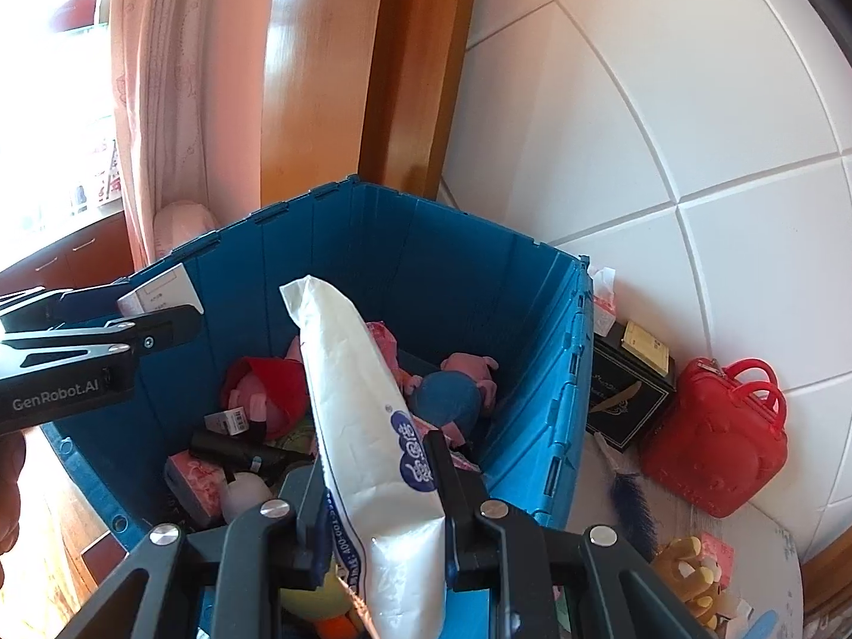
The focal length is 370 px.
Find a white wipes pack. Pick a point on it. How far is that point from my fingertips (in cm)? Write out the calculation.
Where the fingertips would meet: at (383, 447), depth ≈ 12.9 cm
White wipes pack: at (386, 514), depth ≈ 8.1 cm
Ahead = object depth - fingertip depth = 8.1 - 12.9 = -4.8 cm
Right of the fingertips ≈ 0.0 cm
Down from the fingertips ≈ 0.4 cm
Straight-line distance = sqrt(ahead^2 + right^2 + down^2) = sqrt((-4.8)^2 + 0.0^2 + 0.4^2) = 4.8 cm
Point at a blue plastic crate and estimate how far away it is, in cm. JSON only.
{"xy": [452, 280], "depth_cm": 58.7}
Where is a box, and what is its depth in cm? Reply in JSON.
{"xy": [631, 393], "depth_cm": 51.3}
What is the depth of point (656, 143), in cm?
40.2
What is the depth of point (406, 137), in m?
0.583
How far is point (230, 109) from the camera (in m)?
0.984
